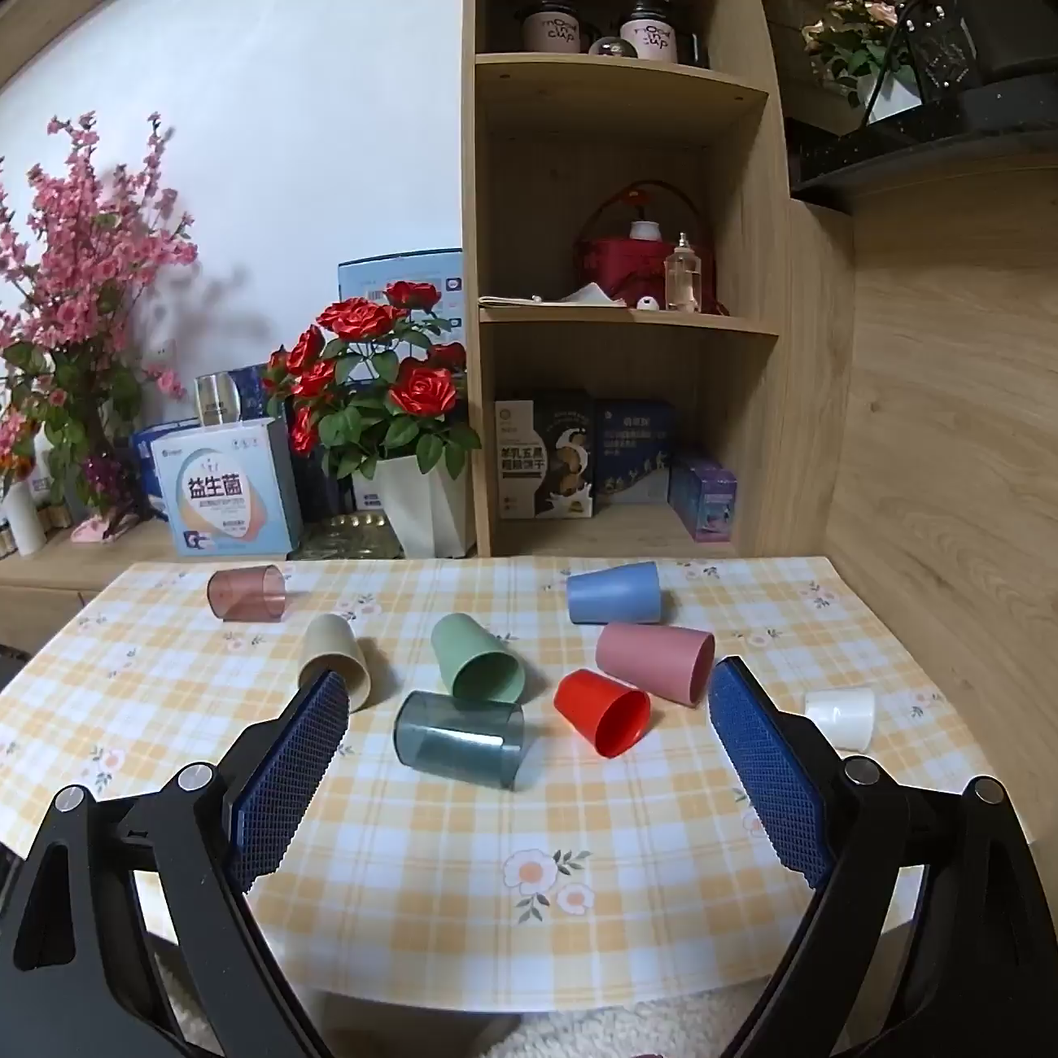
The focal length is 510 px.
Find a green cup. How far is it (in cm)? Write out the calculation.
Position in the image: (461, 644)
Endpoints: (436, 655), (519, 660)
Apparent size = sqrt((519 - 436)**2 + (660 - 655)**2) = 83 px
Physical size ~ 7.9 cm
Depth = focal length * physical size / apparent size = 510 * 7.9 / 83 = 48.5 cm
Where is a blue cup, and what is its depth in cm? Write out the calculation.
Position in the image: (624, 592)
Endpoints: (568, 603), (660, 591)
Apparent size = sqrt((660 - 568)**2 + (603 - 591)**2) = 93 px
Physical size ~ 10.4 cm
Depth = focal length * physical size / apparent size = 510 * 10.4 / 93 = 57.0 cm
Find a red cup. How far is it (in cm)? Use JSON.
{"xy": [583, 699], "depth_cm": 40.3}
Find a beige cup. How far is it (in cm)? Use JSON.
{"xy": [330, 644], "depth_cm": 44.3}
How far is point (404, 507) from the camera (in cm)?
72.2
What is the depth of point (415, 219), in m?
0.84
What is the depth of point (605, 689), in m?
0.40
